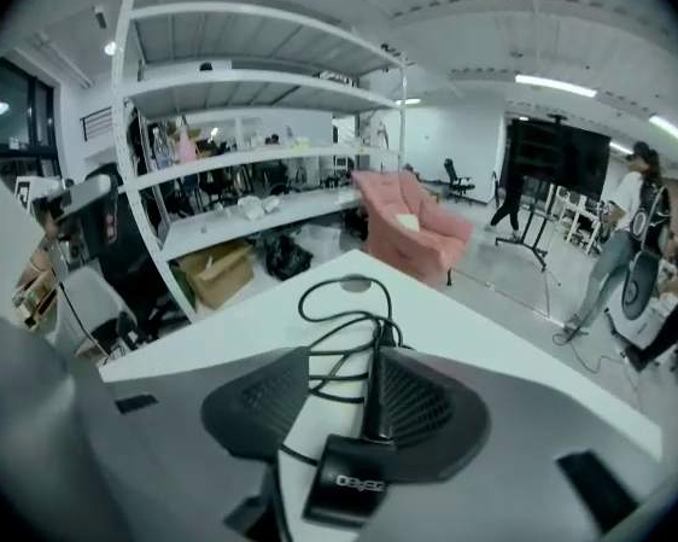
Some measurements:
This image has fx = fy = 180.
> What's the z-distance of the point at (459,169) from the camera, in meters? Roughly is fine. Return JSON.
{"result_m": 3.59}
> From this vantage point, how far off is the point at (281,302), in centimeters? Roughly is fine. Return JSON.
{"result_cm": 30}
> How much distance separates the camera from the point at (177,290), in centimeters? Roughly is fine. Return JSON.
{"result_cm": 79}
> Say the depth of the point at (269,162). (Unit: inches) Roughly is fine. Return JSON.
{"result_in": 145}
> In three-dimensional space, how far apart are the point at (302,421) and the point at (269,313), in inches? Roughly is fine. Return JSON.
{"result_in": 7}
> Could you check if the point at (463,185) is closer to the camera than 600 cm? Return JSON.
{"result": true}
